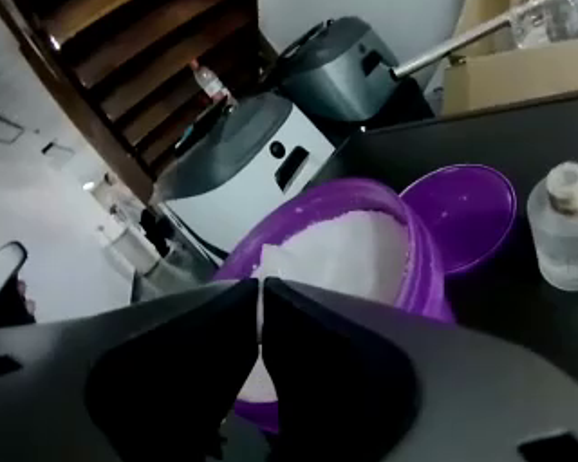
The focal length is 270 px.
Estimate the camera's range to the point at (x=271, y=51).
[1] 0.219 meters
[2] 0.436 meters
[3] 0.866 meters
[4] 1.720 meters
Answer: 4
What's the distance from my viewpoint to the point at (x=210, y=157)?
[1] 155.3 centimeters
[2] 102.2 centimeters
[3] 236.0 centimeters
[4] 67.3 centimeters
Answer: 4
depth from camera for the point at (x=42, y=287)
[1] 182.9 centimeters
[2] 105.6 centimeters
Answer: 1
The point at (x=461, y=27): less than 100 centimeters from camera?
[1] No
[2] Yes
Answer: 2
